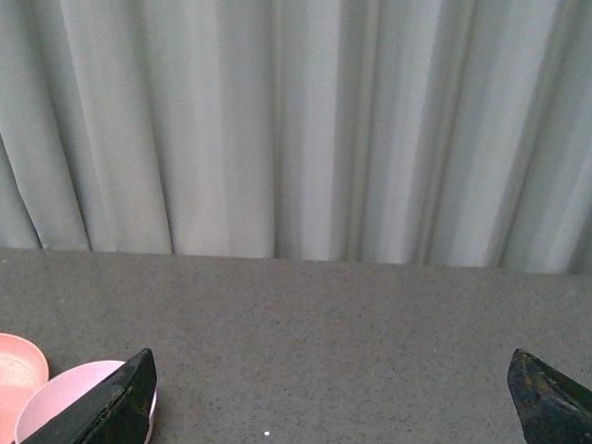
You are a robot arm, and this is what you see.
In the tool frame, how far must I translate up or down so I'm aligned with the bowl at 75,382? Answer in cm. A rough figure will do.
down 25cm
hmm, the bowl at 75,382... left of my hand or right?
left
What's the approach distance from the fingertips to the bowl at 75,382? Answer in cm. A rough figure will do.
~24cm
